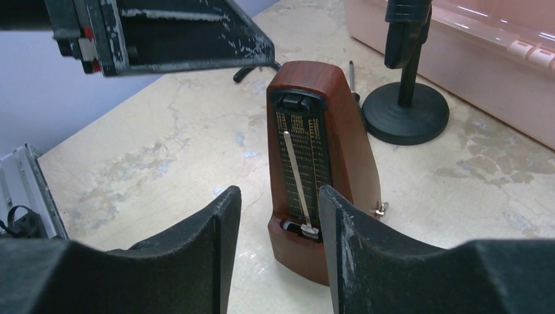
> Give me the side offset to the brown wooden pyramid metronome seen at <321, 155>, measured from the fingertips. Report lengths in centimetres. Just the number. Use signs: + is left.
-2.4
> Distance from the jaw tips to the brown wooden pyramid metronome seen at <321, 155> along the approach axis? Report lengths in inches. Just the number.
1.0
